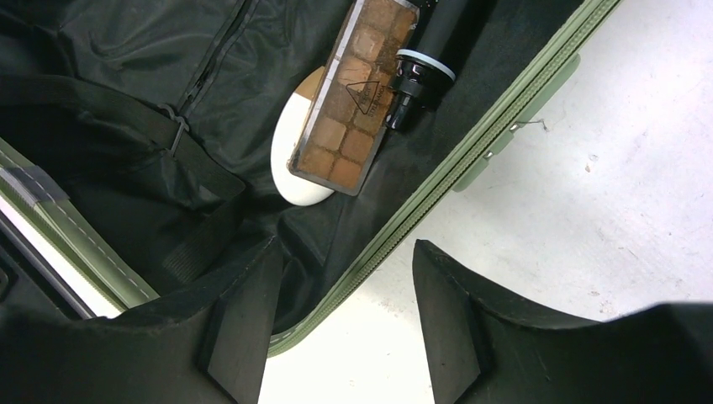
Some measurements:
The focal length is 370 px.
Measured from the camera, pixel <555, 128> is 23.5cm away.
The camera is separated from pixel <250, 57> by 26.4cm.
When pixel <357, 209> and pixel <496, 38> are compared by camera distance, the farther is pixel <357, 209>.
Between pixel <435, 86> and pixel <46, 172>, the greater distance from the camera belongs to pixel <46, 172>.
